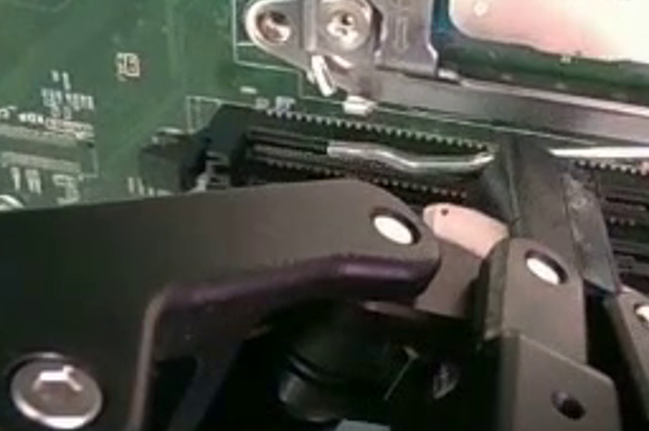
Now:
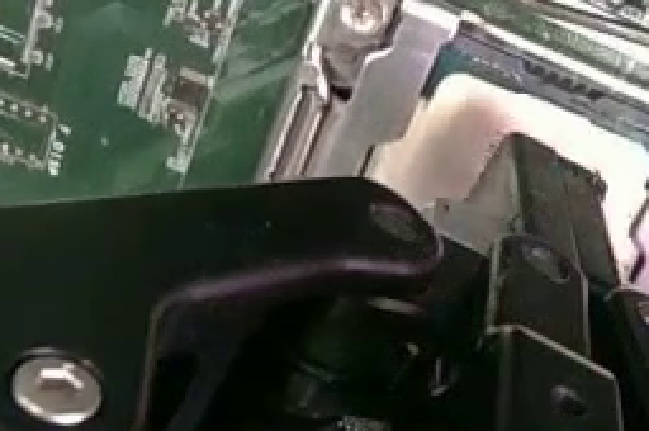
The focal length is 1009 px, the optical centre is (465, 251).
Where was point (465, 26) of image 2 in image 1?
out of view
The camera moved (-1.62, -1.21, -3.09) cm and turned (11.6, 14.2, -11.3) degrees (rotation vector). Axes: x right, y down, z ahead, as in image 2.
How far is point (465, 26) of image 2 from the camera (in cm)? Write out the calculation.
Match in image 1: out of view, so can't triangulate
Depth: about 16.2 cm
